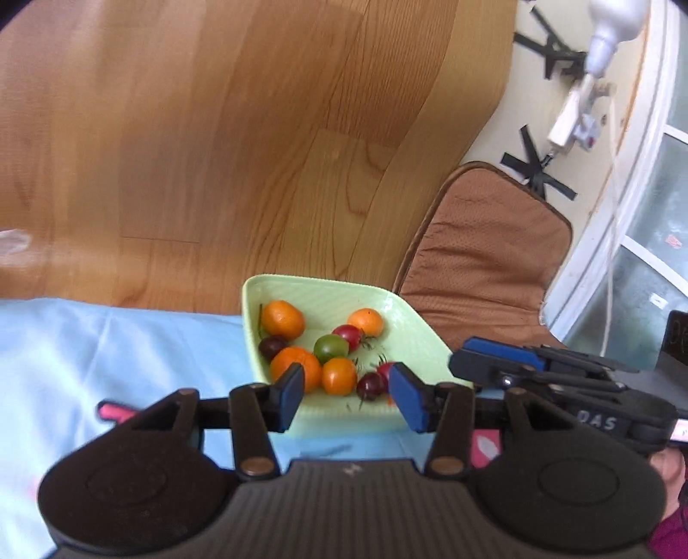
(1) Pushing the brown seat cushion at pixel x=488, y=249 from its right side in the image, would it travel toward the edge or the middle of the photo? Answer in JSON.
Solution: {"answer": "the middle"}
(2) If you had to point to where the brown seat cushion at pixel x=488, y=249 isn't, would you point left or right of centre? Answer in JSON.
Solution: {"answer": "left"}
